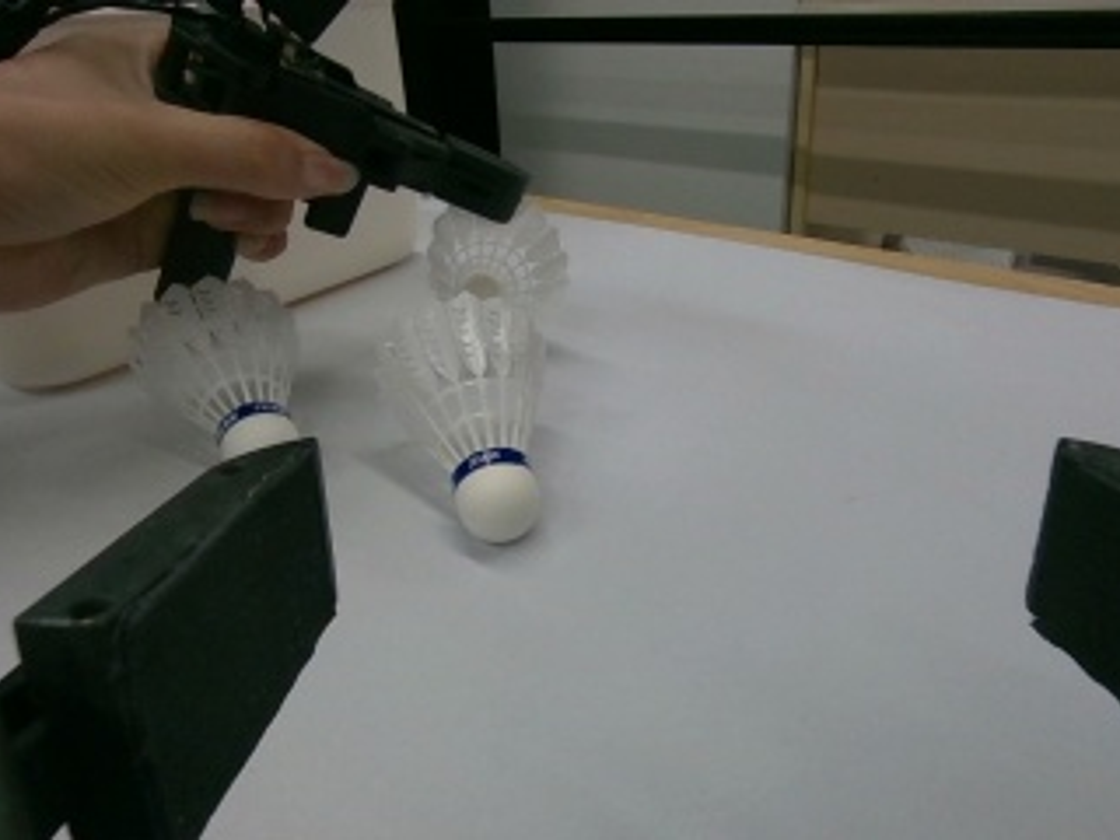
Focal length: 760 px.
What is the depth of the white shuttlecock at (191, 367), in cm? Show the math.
True size ≈ 5.7 cm
Edges: (131, 367), (292, 367)
Apparent size = 292 - 131 = 161 px
Distance from the camera = focal length * true size / apparent size = 760 * 5.7 / 161 = 26.9 cm
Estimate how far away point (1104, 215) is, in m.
1.25
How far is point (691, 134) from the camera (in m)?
1.57
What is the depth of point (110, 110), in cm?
22.9
